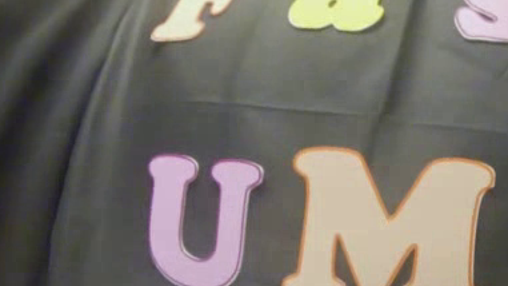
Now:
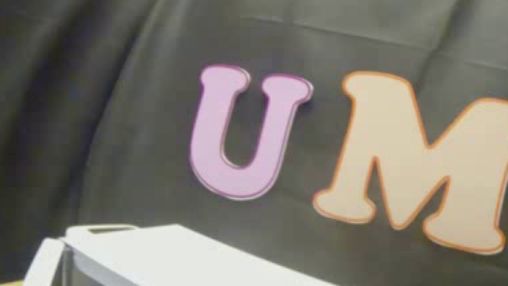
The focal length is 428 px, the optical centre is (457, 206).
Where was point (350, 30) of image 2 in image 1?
[292, 104]
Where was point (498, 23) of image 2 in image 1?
[440, 78]
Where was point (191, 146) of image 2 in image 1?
[150, 242]
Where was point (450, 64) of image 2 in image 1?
[398, 128]
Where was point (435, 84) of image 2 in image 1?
[386, 151]
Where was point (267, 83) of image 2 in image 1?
[216, 170]
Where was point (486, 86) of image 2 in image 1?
[437, 145]
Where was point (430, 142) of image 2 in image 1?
[390, 212]
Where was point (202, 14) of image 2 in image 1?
[140, 100]
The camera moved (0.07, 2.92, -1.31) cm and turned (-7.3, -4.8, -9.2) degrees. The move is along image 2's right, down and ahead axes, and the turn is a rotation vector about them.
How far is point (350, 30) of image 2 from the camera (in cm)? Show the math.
Same point in image 1: (292, 104)
Lens distortion: too large to triangulate
Depth ≈ 79.8 cm
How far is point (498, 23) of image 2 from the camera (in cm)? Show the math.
Same point in image 1: (440, 78)
Lens distortion: too large to triangulate
Depth ≈ 79.1 cm
